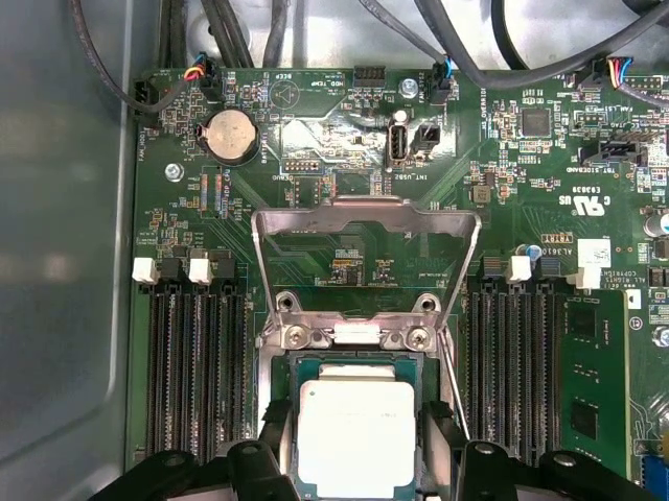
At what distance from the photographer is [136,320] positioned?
0.531ft

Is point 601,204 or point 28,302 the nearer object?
point 28,302

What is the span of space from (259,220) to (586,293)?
115mm

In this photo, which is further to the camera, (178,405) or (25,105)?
(178,405)

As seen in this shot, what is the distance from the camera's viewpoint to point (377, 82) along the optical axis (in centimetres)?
16.6

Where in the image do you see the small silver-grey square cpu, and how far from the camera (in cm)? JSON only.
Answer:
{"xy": [355, 443], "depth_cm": 15.1}

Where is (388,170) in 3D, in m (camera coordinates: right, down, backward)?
(0.023, -0.034, -0.166)

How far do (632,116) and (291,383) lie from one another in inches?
6.83

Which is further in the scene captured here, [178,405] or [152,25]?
[152,25]

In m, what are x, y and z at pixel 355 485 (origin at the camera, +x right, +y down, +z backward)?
(0.009, 0.085, -0.152)

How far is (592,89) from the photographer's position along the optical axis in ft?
0.549

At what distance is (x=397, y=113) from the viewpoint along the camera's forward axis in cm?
15.5

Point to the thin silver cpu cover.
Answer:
(366, 210)

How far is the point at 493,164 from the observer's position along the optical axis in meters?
0.166

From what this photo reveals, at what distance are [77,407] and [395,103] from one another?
0.161 metres

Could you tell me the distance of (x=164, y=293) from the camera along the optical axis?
0.156 meters

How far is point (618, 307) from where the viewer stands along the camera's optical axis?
0.131 m

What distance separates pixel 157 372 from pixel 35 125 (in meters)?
0.095

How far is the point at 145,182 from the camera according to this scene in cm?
16.7
